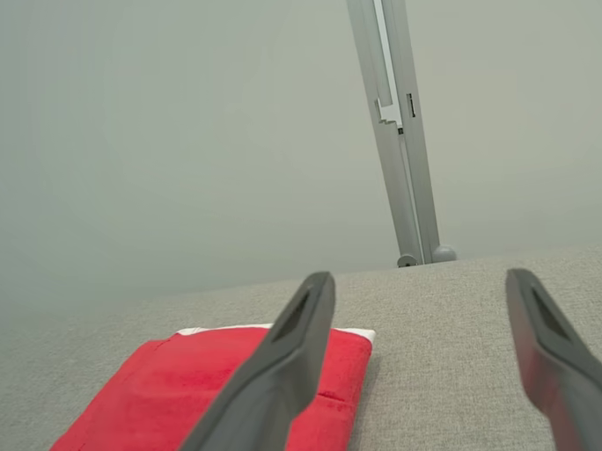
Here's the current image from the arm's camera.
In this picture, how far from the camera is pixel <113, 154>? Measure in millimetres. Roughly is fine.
823 mm

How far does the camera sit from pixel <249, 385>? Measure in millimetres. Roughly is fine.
78 mm

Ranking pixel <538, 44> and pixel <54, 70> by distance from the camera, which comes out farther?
pixel <54, 70>

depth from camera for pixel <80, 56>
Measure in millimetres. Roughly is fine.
766 mm

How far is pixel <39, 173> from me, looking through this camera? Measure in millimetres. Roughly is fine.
882 mm

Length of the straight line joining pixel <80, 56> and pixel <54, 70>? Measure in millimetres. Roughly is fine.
56 mm

